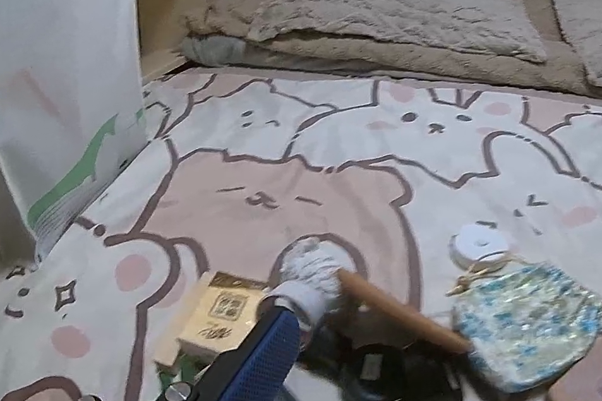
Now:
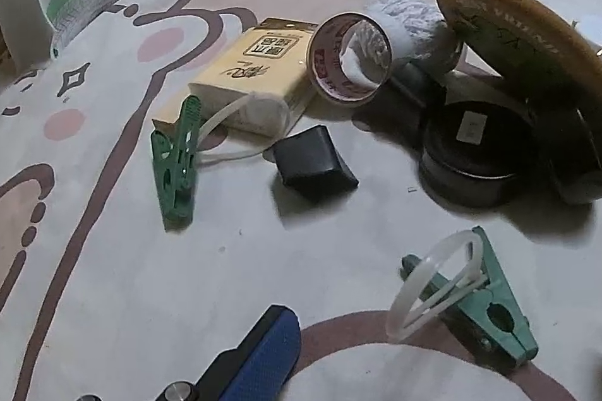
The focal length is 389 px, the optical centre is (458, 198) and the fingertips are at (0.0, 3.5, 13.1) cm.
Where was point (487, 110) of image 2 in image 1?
[382, 349]
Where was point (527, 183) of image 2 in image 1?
[412, 399]
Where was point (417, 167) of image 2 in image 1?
[341, 394]
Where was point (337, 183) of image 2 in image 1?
out of view
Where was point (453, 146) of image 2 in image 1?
[360, 382]
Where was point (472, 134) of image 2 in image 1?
[372, 372]
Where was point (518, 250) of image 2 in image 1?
out of view
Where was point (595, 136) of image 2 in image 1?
[453, 364]
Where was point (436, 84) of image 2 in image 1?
[345, 338]
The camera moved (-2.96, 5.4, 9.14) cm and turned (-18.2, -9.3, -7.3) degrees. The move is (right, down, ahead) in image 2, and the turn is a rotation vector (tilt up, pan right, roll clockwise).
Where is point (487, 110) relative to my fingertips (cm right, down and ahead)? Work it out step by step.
Same point in image 1: (382, 349)
Lens distortion: too large to triangulate
Estimated depth: about 16.8 cm
Right of the camera = (x - centre x) * depth / focal length = (487 - 458) * 16.8 / 389 = 1.3 cm
Down from the camera = (y - centre y) * depth / focal length = (110 - 198) * 16.8 / 389 = -3.8 cm
From the fingertips = (right, down, depth) - fingertips = (1.3, -3.8, 16.8) - (0.0, 3.5, 13.1) = (1.3, -7.3, 3.7) cm
If I closed now, would that point be between the fingertips? no
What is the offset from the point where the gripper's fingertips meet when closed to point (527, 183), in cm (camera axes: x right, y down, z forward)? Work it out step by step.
Same point in image 1: (412, 399)
Lens distortion: too large to triangulate
Estimated depth: about 15.6 cm
Right of the camera = (x - centre x) * depth / focal length = (527 - 458) * 15.6 / 389 = 2.8 cm
Down from the camera = (y - centre y) * depth / focal length = (183 - 198) * 15.6 / 389 = -0.6 cm
From the fingertips = (right, down, depth) - fingertips = (2.8, -0.6, 15.6) - (0.0, 3.5, 13.1) = (2.8, -4.1, 2.5) cm
If I closed now, would that point be between the fingertips? no
